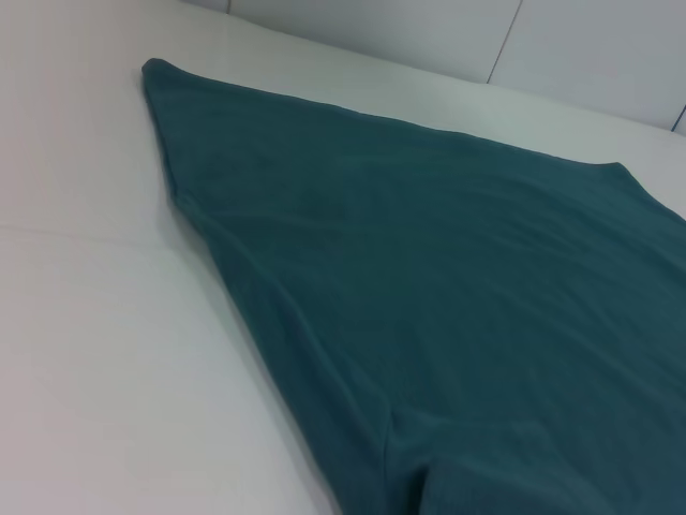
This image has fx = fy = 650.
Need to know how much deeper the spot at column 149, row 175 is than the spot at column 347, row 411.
14 cm.

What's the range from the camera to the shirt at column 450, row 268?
42 cm.

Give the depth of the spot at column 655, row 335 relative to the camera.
42 cm.

